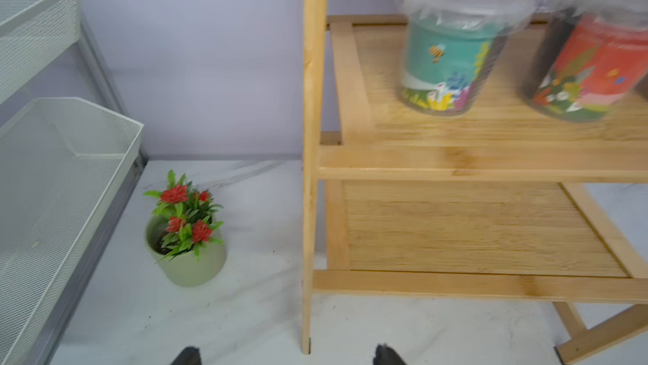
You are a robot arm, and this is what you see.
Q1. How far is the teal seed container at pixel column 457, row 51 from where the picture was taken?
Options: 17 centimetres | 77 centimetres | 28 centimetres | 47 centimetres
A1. 17 centimetres

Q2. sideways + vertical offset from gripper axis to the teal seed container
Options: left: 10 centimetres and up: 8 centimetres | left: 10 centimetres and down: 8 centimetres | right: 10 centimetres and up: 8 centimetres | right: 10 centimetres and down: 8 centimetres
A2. right: 10 centimetres and up: 8 centimetres

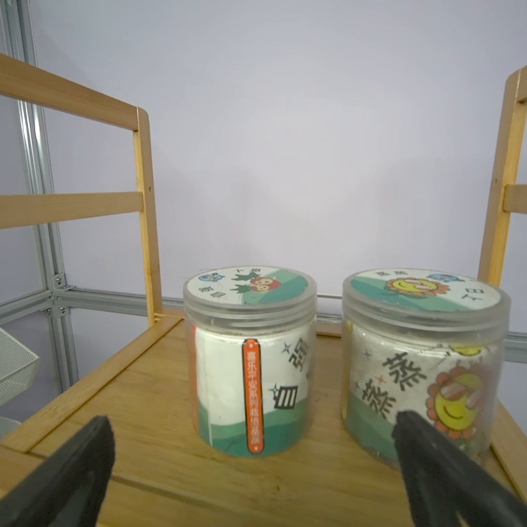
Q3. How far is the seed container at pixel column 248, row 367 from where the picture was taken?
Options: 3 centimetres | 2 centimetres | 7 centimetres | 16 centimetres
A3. 16 centimetres

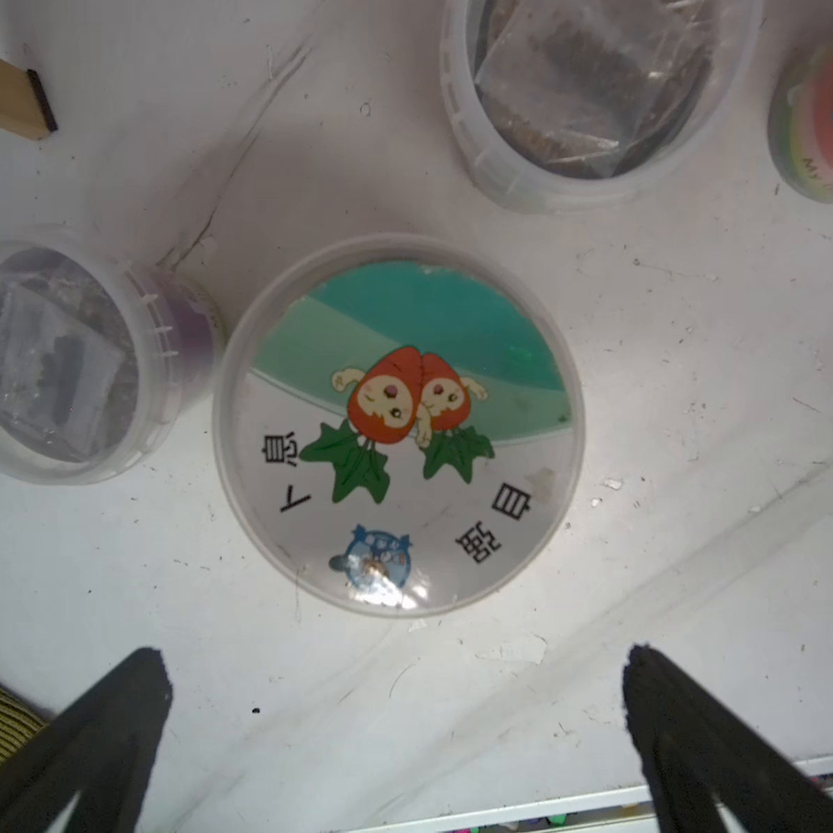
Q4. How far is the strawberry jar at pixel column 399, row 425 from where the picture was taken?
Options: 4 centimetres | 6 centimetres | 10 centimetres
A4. 10 centimetres

